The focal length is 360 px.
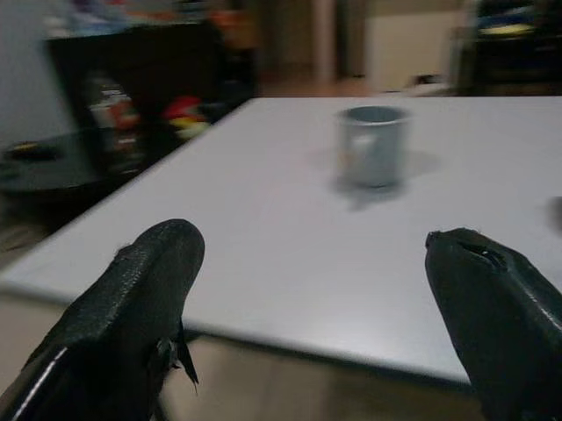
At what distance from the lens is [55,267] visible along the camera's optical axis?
13.56 inches

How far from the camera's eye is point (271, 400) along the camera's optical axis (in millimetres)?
862

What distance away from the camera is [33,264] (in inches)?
13.91

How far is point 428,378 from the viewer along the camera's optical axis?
21.9 centimetres

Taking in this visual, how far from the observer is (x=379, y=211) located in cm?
39.1

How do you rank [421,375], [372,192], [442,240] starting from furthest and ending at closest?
[372,192] → [421,375] → [442,240]

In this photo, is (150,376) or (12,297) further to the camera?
(12,297)

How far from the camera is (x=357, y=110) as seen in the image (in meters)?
0.447

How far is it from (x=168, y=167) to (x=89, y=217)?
154 mm

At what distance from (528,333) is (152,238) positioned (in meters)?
0.077

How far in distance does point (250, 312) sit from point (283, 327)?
0.030 meters

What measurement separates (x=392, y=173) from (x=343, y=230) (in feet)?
0.357

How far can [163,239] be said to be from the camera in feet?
0.269

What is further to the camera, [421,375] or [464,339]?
[421,375]

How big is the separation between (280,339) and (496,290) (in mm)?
201

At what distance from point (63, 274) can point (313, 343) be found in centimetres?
24.5

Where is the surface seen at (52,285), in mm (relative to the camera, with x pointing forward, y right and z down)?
(323, -210, 68)

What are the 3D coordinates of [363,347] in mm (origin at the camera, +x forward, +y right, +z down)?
(242, 53, 93)

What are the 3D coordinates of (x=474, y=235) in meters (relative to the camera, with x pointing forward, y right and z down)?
(0.085, 0.045, 0.006)

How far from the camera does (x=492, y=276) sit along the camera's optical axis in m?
0.072

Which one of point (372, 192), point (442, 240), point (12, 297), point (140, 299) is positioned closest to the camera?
point (140, 299)

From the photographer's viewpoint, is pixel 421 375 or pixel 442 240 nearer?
pixel 442 240

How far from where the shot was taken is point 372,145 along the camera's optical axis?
0.394m
